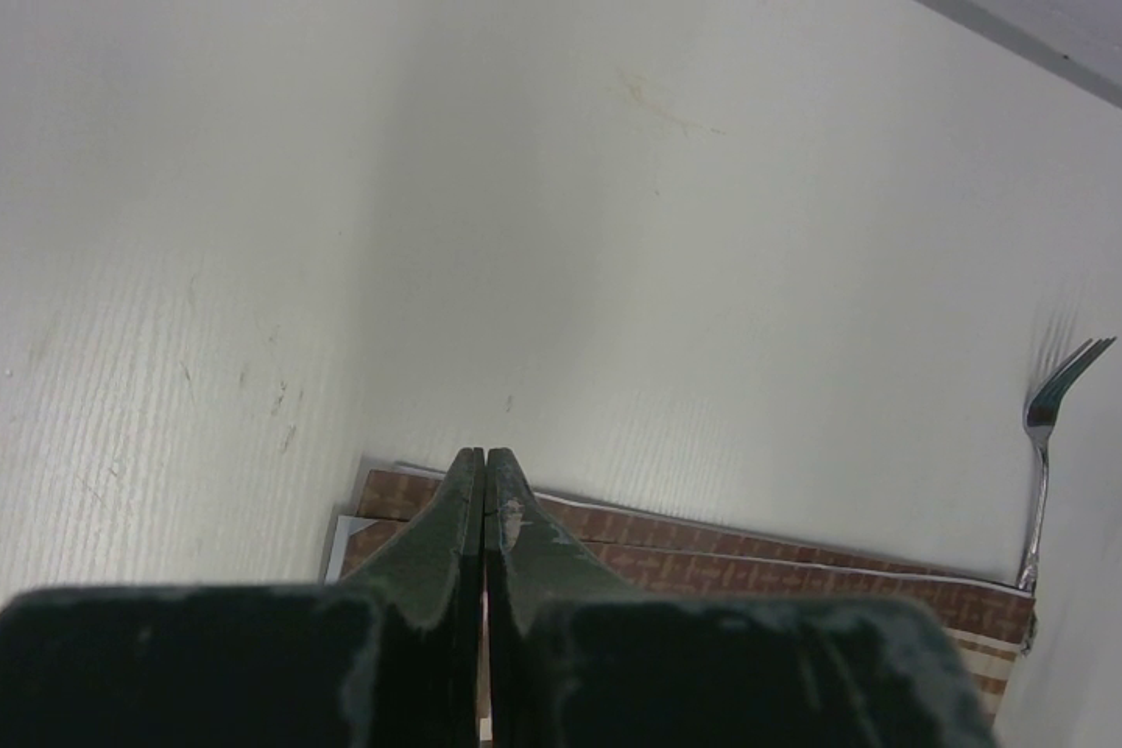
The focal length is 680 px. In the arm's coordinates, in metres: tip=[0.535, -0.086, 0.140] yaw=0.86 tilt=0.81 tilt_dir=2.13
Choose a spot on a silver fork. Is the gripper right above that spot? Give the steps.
Silver fork: pixel (1046, 398)
Where the gripper would land: (393, 387)
Offset right in the picture ≈ 0.368 m
Offset up in the picture ≈ -0.023 m
Picture right, in the arm's axes = (cos(yaw), sin(yaw)) = (cos(0.86), sin(0.86)) = (0.652, 0.758)
Picture up, in the arm's axes = (-sin(yaw), cos(yaw)) = (-0.758, 0.652)
Move = offset right * picture right + offset up * picture up = 0.368 * (0.652, 0.758) + (-0.023) * (-0.758, 0.652) = (0.257, 0.264) m
Goal = tip + move = (0.535, -0.086) + (0.257, 0.264) = (0.792, 0.178) m
Distance to move = sqrt(0.257^2 + 0.264^2) = 0.368 m
Lined up (within 0.02 m)? 0.368 >= 0.02, so no
